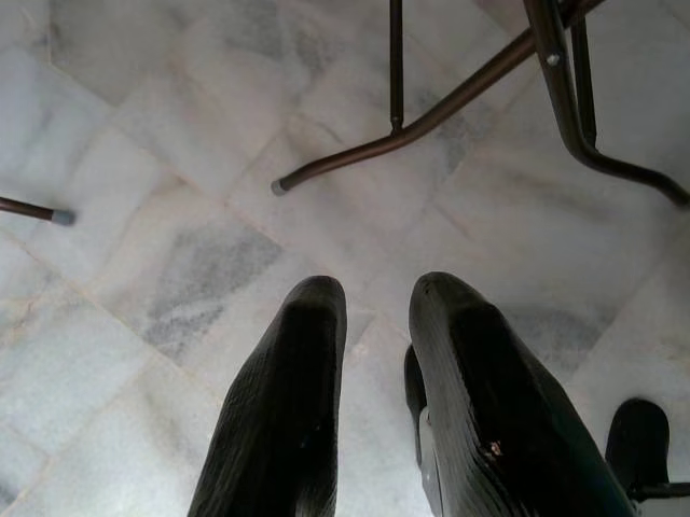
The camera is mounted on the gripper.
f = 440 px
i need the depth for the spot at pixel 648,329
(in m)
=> 0.642 m.
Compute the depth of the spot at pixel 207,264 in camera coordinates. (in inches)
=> Looks like 28.6 in.
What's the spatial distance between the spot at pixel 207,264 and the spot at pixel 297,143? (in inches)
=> Roughly 10.1 in.
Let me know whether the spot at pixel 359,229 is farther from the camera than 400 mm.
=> yes
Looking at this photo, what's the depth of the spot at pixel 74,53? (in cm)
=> About 87.1 cm.
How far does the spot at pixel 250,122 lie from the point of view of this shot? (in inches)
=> Its depth is about 31.0 in.
